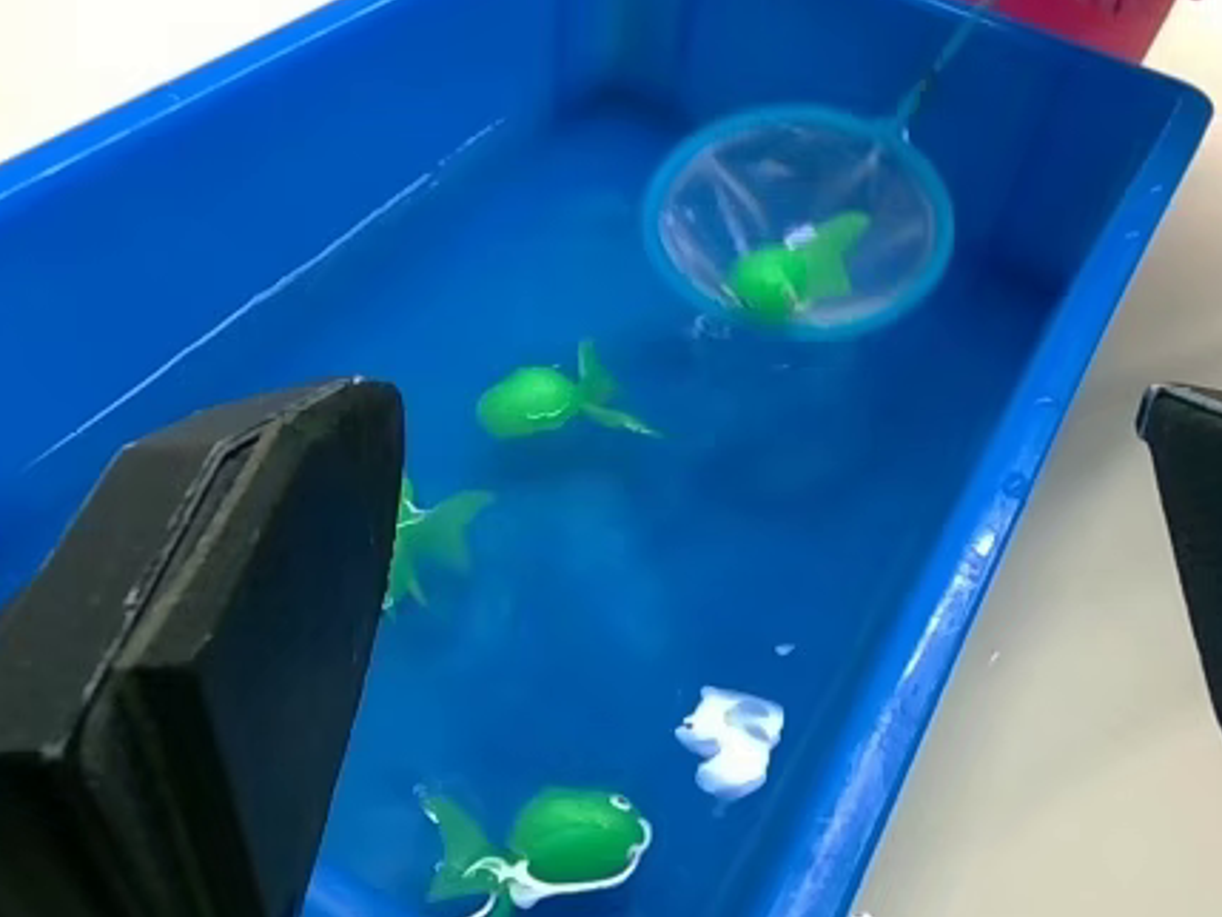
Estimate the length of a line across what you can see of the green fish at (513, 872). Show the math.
Physical span ≈ 3.5 cm
Edge pixels: (433, 878), (637, 864)
Span in the image = √((637 − 433)² + (878 − 864)²) = 204 px
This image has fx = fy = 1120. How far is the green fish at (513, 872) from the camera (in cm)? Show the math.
Distance = focal length × physical span ÷ span in the image = 1120 × 3.5 ÷ 204 = 19.2 cm
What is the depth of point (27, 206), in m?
0.211
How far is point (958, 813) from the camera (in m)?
0.226
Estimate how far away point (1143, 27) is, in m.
0.352
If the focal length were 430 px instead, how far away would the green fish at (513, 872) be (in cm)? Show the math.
Distance = focal length × physical span ÷ span in the image = 430 × 3.5 ÷ 204 = 7.4 cm
